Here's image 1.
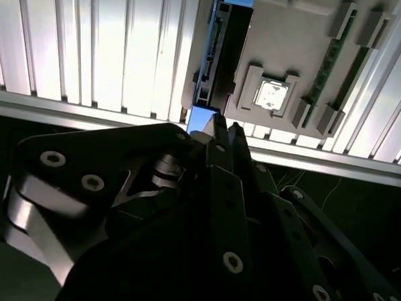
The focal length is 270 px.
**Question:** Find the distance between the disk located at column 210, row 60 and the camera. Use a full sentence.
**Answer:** Seen from the camera, the disk located at column 210, row 60 lies at a depth of 17.5 cm.

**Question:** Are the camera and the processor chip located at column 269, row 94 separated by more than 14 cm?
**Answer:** yes

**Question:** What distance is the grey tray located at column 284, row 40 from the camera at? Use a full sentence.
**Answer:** From the lens, the grey tray located at column 284, row 40 is about 30.0 cm away.

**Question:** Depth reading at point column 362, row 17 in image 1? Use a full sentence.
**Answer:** Point column 362, row 17 in image 1 is at a depth of 28.4 cm.

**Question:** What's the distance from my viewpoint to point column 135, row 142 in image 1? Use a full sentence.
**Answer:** The z-distance from the camera to point column 135, row 142 in image 1 is 9.7 cm.

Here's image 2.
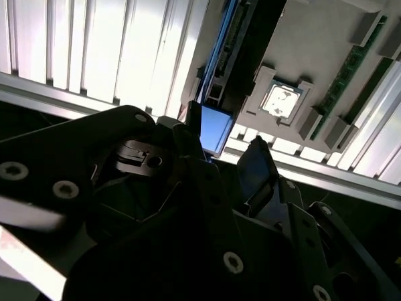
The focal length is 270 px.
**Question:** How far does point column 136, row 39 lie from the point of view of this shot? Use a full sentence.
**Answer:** Point column 136, row 39 has a depth from the camera of 28.5 cm.

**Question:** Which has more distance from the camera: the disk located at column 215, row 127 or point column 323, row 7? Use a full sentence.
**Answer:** Of point column 323, row 7 and the disk located at column 215, row 127, the camera is farther from point column 323, row 7.

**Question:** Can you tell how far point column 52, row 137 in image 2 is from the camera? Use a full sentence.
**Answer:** Along the camera's viewing axis, point column 52, row 137 in image 2 is 8.0 cm out.

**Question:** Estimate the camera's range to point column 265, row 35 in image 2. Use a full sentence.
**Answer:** From where the picture was taken, point column 265, row 35 in image 2 is about 13.7 cm away.

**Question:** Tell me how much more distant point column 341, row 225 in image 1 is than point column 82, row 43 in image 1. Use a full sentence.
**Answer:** Along the optical axis, point column 341, row 225 in image 1 is offset behind point column 82, row 43 in image 1 by 122.5 cm.

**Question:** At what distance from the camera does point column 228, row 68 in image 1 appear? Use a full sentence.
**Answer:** The z-distance from the camera to point column 228, row 68 in image 1 is 17.6 cm.

